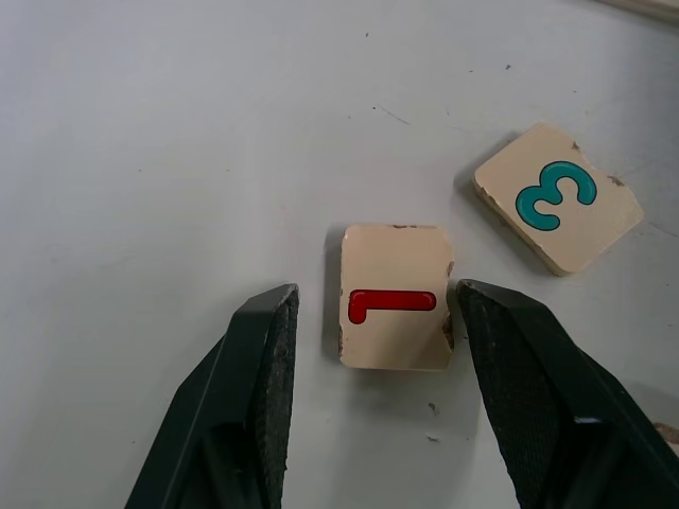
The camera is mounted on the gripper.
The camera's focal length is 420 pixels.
the spot at 459,167 observed depth:
11.3 centimeters
d(the spot at 488,387, the spot at 449,361):
1.4 centimeters
deeper of the spot at 417,492 and the spot at 363,208:
the spot at 363,208
the spot at 373,432 observed depth:
9.4 centimeters
distance the spot at 459,167 to the spot at 417,492:
8.0 centimeters
the spot at 488,387 camera distance:
8.3 centimeters
camera depth of the spot at 270,305:
7.9 centimeters
